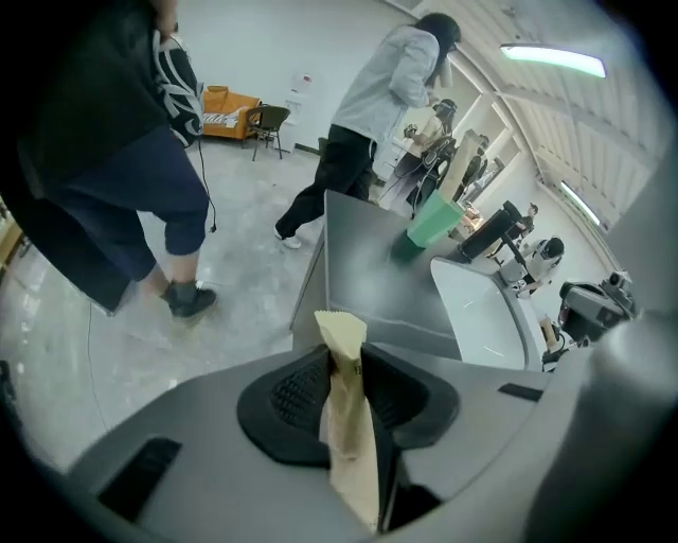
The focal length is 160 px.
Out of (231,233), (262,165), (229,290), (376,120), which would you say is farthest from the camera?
(262,165)

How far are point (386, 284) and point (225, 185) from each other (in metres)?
1.693

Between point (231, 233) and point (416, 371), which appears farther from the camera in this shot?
point (231, 233)

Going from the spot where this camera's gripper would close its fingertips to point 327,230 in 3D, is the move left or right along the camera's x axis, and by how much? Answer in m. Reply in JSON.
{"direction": "left", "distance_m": 0.025}

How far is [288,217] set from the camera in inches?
36.63

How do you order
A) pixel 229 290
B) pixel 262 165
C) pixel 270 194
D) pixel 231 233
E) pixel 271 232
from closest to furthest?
pixel 229 290, pixel 231 233, pixel 271 232, pixel 270 194, pixel 262 165

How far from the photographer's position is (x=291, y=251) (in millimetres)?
1109

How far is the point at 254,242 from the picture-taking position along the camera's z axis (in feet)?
3.361

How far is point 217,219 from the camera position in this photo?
985 mm

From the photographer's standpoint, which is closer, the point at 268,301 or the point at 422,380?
the point at 422,380

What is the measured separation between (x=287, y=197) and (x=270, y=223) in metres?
0.406

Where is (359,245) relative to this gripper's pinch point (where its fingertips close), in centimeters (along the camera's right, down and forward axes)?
(1.8, -8.4, 10.7)

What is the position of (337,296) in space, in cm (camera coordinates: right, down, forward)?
(-0.3, 2.9, 15.8)

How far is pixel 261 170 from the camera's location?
1.510m

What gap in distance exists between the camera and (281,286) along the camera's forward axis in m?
0.943

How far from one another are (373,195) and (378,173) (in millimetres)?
503

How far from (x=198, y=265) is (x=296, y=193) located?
1.113m

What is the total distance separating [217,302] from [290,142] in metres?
2.407

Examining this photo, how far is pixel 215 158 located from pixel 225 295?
170.7 centimetres

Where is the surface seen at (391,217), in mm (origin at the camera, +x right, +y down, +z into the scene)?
(102, -100, 305)

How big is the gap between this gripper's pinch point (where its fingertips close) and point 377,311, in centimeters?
6.3

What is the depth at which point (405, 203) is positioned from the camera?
2.590 m

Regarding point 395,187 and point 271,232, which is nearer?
point 271,232

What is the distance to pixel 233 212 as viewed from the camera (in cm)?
107.5

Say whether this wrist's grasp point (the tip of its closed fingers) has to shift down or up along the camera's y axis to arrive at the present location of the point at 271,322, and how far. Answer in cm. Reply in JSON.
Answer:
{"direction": "down", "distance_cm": 25.0}

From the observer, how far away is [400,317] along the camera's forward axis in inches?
6.74

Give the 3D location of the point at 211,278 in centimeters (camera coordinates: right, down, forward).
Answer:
(-74.9, 6.2, 78.0)
